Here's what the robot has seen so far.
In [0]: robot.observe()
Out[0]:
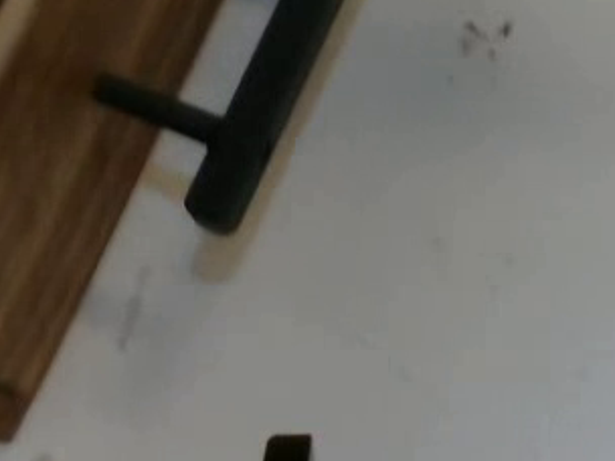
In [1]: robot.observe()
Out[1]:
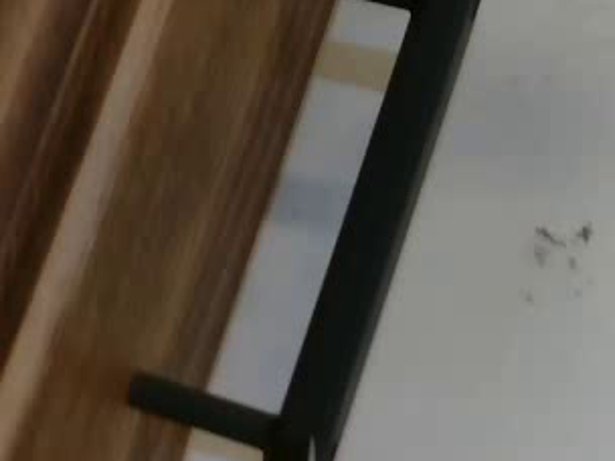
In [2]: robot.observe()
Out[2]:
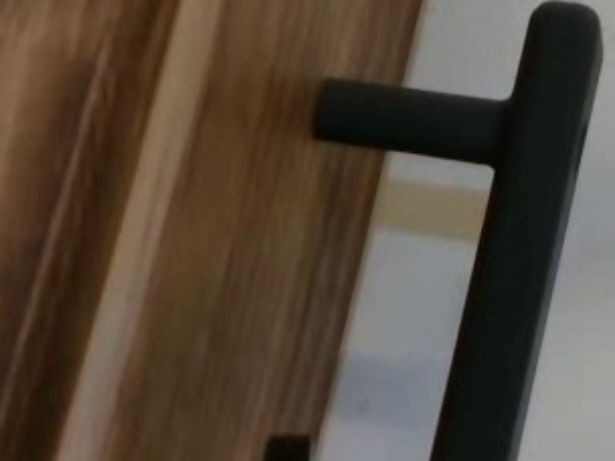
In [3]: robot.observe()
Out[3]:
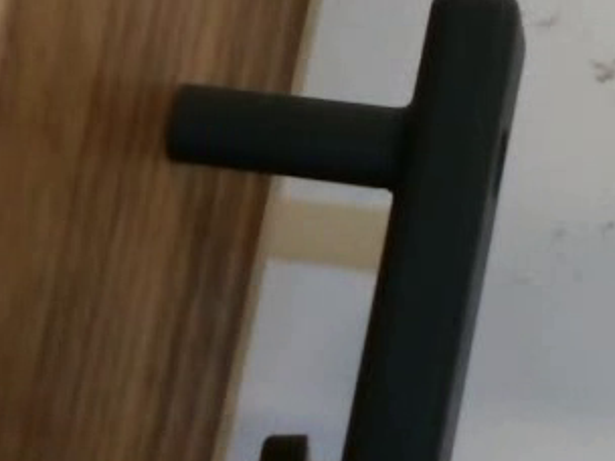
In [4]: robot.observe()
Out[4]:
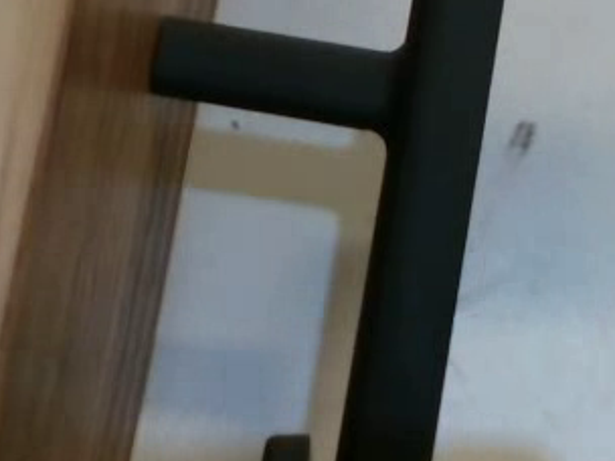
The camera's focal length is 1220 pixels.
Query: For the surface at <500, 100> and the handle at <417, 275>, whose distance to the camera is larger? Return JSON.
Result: {"result": "surface at <500, 100>"}
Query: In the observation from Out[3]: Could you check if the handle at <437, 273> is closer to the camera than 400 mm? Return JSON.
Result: {"result": true}
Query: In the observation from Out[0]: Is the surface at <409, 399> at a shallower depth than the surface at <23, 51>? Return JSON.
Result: {"result": false}
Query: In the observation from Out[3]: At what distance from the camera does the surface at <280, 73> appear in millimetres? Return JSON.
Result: {"result_mm": 270}
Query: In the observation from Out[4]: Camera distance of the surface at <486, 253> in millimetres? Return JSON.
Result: {"result_mm": 261}
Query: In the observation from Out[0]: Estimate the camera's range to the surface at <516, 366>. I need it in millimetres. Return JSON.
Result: {"result_mm": 394}
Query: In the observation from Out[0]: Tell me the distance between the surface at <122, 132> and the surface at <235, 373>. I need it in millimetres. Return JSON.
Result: {"result_mm": 88}
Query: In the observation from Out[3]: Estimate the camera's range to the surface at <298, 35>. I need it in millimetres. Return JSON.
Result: {"result_mm": 278}
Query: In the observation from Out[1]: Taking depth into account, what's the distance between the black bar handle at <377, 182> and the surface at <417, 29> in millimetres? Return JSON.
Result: {"result_mm": 43}
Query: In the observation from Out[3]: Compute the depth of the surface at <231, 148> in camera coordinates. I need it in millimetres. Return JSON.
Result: {"result_mm": 205}
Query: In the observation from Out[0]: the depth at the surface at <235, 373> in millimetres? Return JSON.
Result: {"result_mm": 411}
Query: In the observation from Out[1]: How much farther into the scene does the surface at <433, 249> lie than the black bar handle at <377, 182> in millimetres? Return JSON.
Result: {"result_mm": 69}
